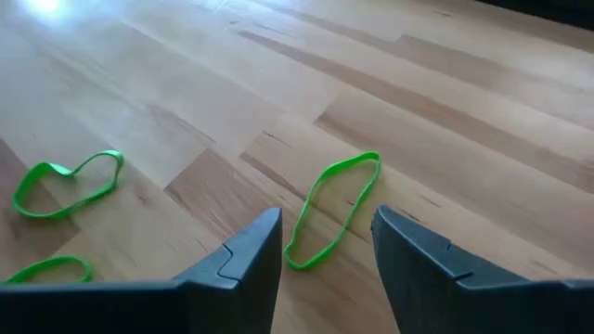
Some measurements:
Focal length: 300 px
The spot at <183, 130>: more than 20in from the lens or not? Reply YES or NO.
NO

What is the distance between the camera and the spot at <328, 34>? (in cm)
Around 24.3cm.

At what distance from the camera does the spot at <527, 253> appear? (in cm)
14.1cm.

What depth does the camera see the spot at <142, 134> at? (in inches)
The depth is 8.0in.

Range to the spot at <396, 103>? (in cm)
It's 19.8cm away.

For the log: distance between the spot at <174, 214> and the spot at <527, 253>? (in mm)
Roughly 181mm in a straight line.

